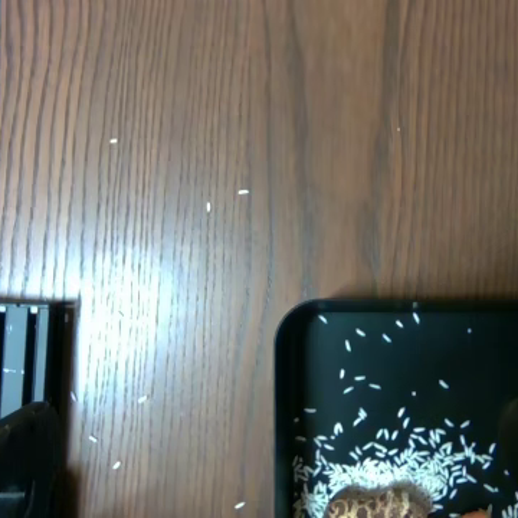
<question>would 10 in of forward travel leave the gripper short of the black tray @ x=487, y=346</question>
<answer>no</answer>
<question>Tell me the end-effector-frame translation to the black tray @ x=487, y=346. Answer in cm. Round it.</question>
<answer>13 cm to the right, then 10 cm down, then 16 cm forward</answer>
